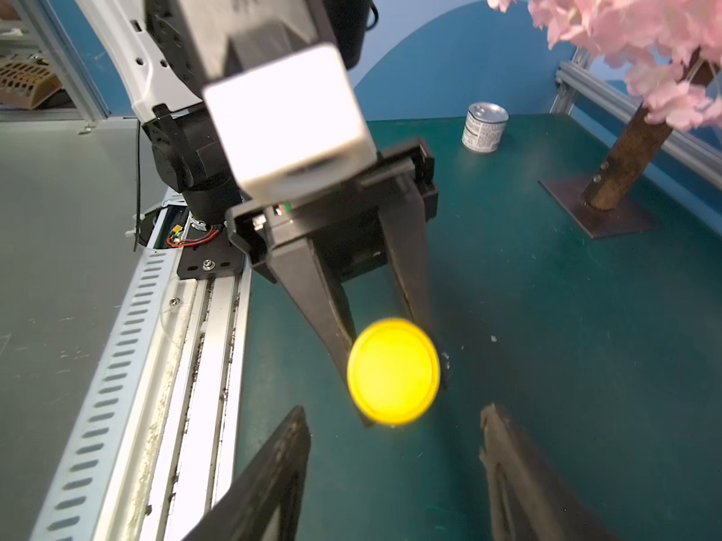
The spot at pixel 224,38 — depth? I need it in inches. Leave out the unit. Answer: 2.6
Which has the lower depth value, the spot at pixel 191,255 or the spot at pixel 78,362? Answer: spot at pixel 78,362
How far is the spot at pixel 662,192 from where the picture was taken? I need it in inches. Leave out the unit. Answer: 20.1
i need the depth for the spot at pixel 687,201
I need it in inches. Leave out the unit. Answer: 19.0
Could you check if the spot at pixel 575,364 is closer to the camera than 20in? (yes/no) Answer: yes
the depth at the spot at pixel 431,96? I need it in inches. Leave out the unit. Answer: 25.0
